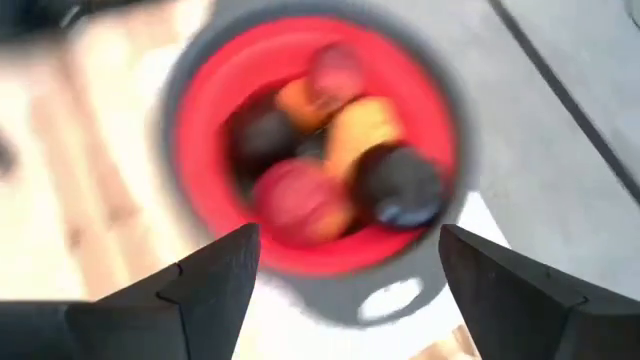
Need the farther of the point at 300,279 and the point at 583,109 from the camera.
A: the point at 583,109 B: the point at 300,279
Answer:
A
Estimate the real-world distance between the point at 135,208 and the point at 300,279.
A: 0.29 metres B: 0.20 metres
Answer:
A
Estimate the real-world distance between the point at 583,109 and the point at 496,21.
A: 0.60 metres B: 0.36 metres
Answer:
A
